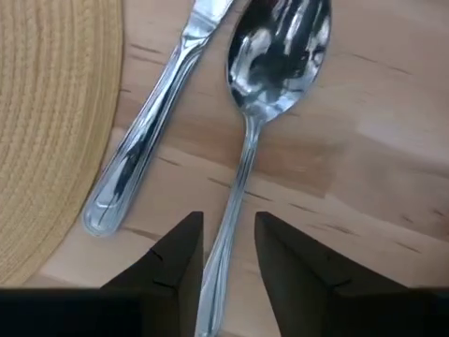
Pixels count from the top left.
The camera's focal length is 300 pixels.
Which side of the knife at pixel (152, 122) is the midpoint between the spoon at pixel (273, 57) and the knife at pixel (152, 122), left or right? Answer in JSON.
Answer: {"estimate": "right"}
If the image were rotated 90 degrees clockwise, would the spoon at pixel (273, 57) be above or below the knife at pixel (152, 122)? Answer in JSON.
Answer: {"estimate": "below"}
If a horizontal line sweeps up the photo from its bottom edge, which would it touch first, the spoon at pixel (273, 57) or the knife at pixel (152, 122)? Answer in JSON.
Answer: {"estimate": "the knife"}
